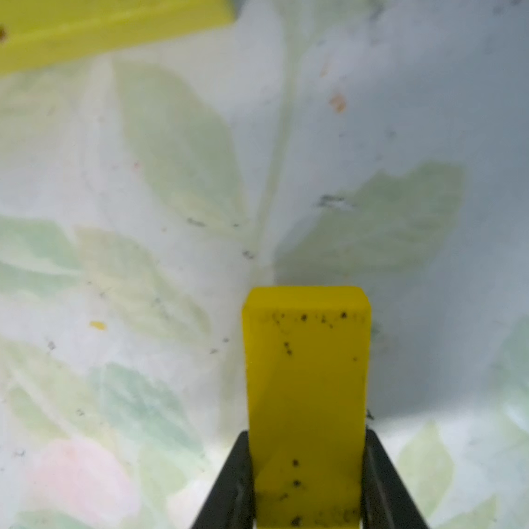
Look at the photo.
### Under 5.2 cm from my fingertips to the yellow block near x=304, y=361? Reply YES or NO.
YES

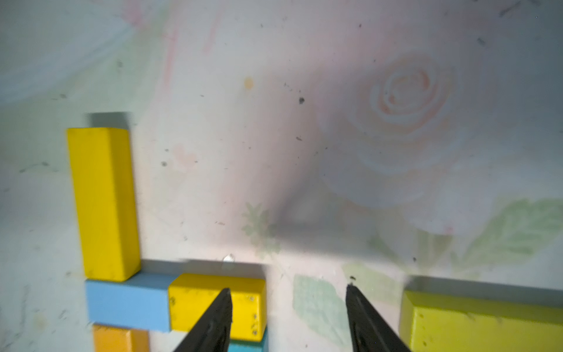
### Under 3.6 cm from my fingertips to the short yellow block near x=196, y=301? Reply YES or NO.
NO

